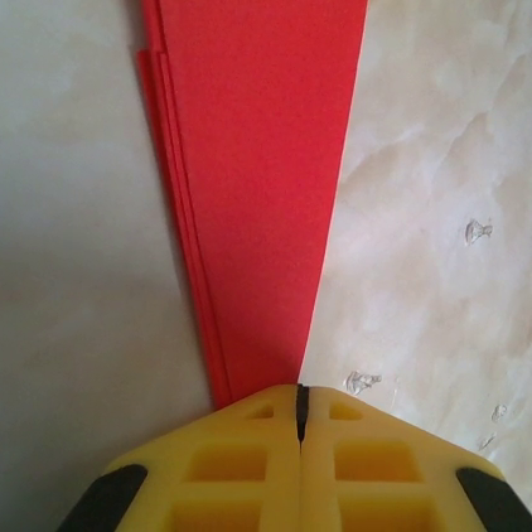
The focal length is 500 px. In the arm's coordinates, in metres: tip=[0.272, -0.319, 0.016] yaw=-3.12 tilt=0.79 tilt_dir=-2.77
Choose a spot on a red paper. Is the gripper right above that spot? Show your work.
Red paper: pixel (252, 9)
Spot straight below the gripper: (289, 407)
Offset right in the image ~ -0.009 m
Offset up in the image ~ 0.070 m
Image right, in the arm's axes = (cos(yaw), sin(yaw)) = (cos(-3.12), sin(-3.12)) = (-1.000, -0.022)
Image up, in the arm's axes = (-sin(yaw), cos(yaw)) = (0.022, -1.000)
Move = offset right * image right + offset up * image up = -0.009 * (-1.000, -0.022) + 0.070 * (0.022, -1.000) = (0.011, -0.070) m
Goal = tip + move = (0.272, -0.319) + (0.011, -0.070) = (0.283, -0.389) m
Distance to move = sqrt(0.011**2 + (-0.070)**2) = 0.071 m
Lined up (within 0.02 m)? 0.071 >= 0.02, so no
